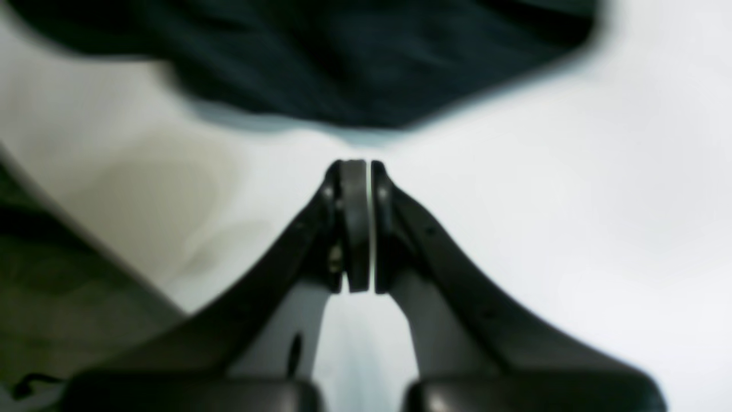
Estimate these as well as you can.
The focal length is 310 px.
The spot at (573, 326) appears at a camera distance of seven inches.
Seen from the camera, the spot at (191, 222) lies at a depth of seven inches.
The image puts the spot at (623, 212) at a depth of seven inches.
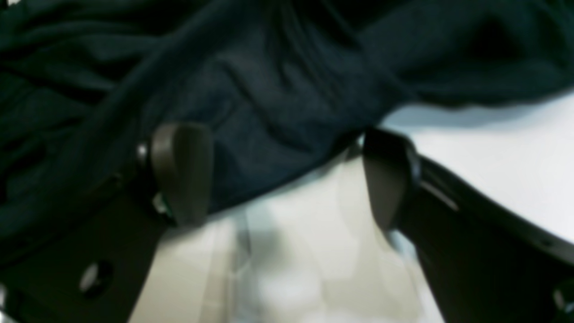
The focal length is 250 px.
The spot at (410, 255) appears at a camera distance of four inches.
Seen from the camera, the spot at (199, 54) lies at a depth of five inches.
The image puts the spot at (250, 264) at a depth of five inches.
